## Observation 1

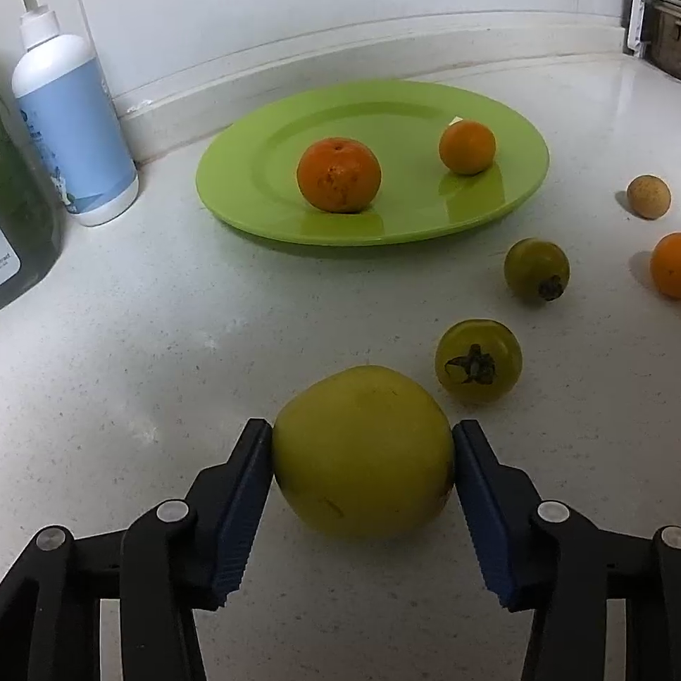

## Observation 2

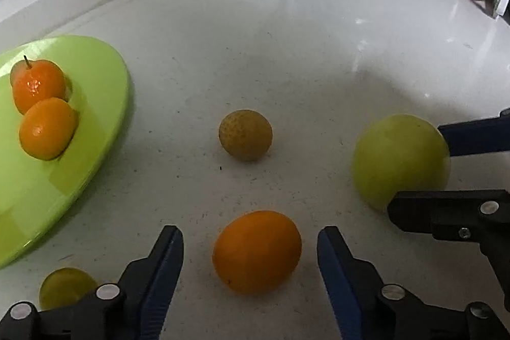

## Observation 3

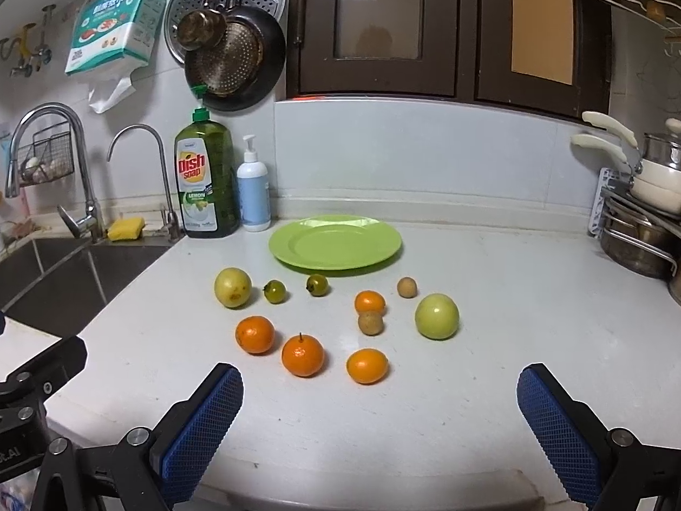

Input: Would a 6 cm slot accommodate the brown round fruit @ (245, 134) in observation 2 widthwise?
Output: Yes
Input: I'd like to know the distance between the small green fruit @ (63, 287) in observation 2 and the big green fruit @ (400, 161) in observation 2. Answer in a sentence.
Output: The estimated distance from the big green fruit @ (400, 161) in observation 2 to the small green fruit @ (63, 287) in observation 2 is 14.6 cm.
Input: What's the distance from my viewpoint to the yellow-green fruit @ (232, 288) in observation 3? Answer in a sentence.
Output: The yellow-green fruit @ (232, 288) in observation 3 sits 37.5 cm from the camera.
